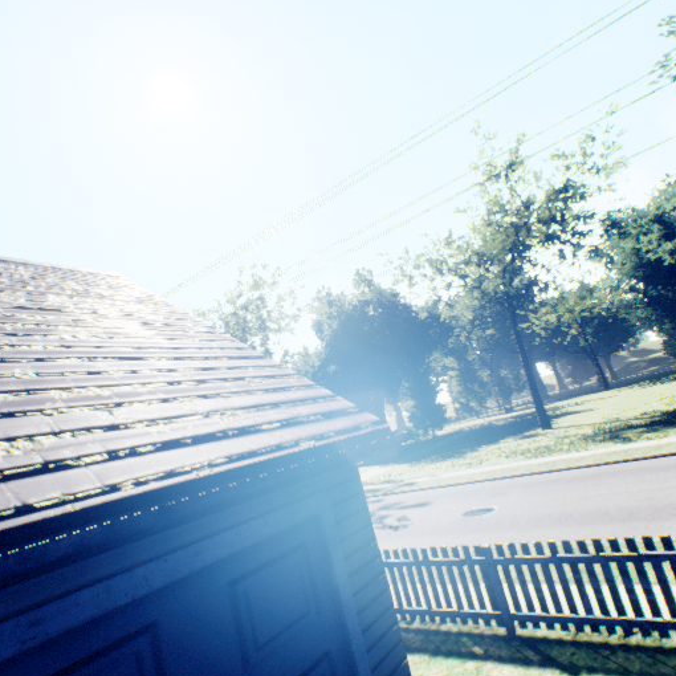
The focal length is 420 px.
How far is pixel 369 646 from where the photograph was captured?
12.8 ft

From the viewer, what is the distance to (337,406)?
509 centimetres

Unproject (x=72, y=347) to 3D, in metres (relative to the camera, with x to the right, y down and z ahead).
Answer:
(-2.80, 0.12, 4.38)

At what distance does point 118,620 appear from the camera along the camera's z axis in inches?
96.9

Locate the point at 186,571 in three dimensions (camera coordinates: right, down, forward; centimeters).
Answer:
(-105, 162, 283)

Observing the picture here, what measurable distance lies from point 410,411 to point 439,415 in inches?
179

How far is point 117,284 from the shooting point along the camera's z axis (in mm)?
8017

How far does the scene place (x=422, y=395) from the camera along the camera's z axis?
6407 centimetres

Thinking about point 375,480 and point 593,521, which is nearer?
point 593,521

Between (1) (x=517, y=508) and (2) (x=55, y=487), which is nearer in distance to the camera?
(2) (x=55, y=487)

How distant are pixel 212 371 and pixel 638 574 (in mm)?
6056

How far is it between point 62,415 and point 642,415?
32962mm

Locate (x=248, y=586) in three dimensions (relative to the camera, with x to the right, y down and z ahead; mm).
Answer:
(-699, 1943, 3204)

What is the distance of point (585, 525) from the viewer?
10.2m

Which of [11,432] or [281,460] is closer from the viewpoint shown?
[11,432]

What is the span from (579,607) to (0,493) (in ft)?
25.3

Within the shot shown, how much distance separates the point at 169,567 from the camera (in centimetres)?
275

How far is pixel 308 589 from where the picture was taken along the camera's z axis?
3.64 m

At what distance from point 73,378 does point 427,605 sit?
6769mm

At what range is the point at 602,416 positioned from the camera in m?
32.3

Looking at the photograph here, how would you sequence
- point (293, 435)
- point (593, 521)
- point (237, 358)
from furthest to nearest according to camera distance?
point (593, 521) → point (237, 358) → point (293, 435)

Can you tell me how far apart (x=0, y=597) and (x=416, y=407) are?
64.6 metres

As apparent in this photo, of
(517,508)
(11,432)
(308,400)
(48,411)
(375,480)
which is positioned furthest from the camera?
(375,480)
